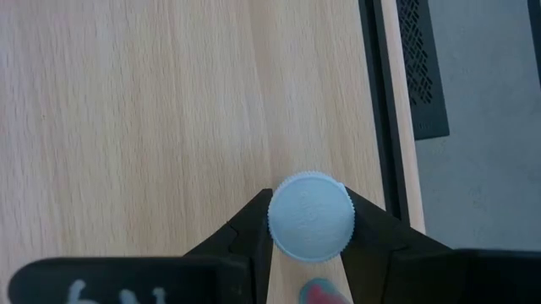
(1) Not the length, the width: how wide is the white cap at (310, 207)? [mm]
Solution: about 26 millimetres
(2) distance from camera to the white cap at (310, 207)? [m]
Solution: about 0.083 metres
